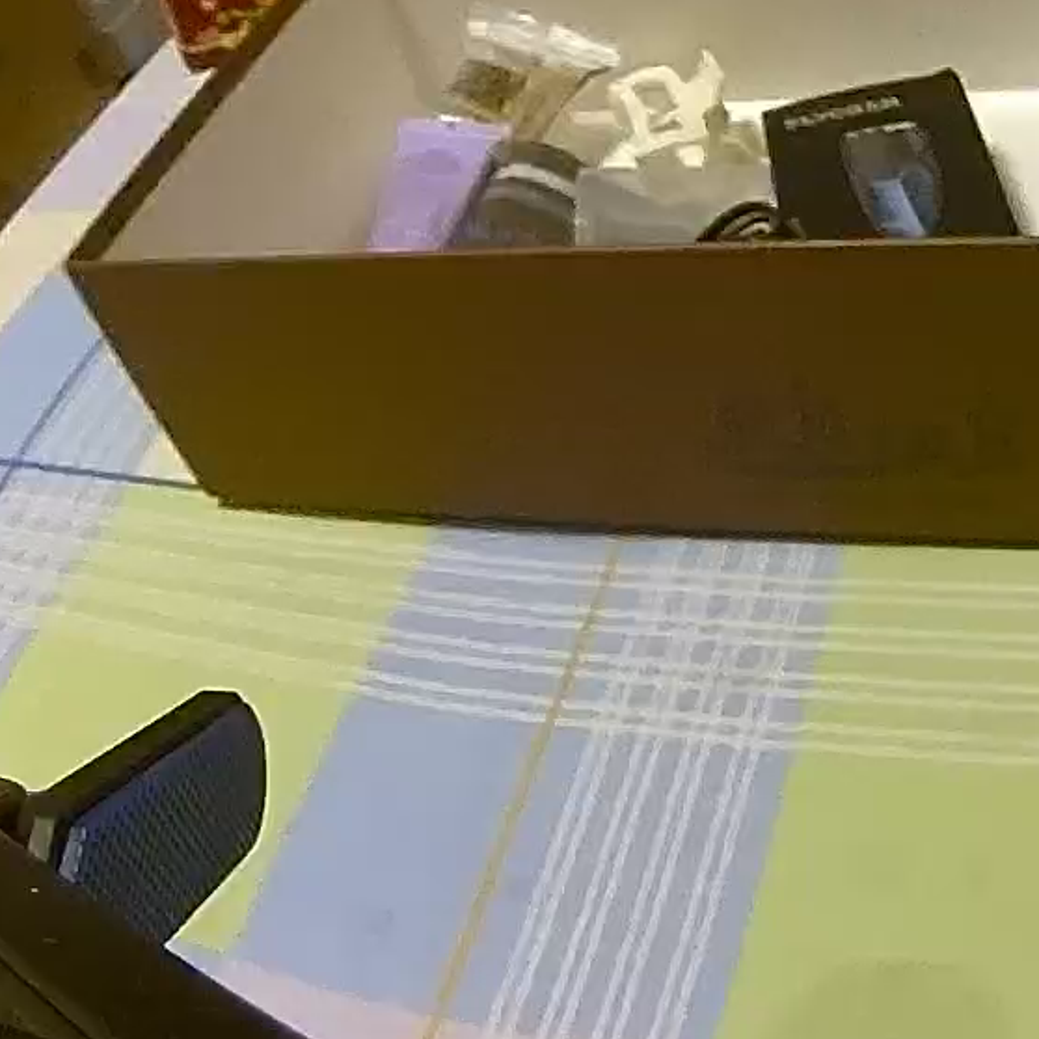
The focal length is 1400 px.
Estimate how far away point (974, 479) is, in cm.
39.6
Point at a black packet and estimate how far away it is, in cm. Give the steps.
Location: (874, 155)
Edge pixels: (775, 193), (987, 151)
Size in pixels = √((987 − 775)² + (193 − 151)²) = 216 px
Physical size ≈ 7.7 cm
Distance = focal length × physical size / size in pixels = 1400 × 7.7 / 216 = 49.9 cm
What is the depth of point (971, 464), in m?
0.39
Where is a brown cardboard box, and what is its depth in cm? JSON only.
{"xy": [740, 390], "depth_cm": 39.0}
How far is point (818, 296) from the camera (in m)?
0.36
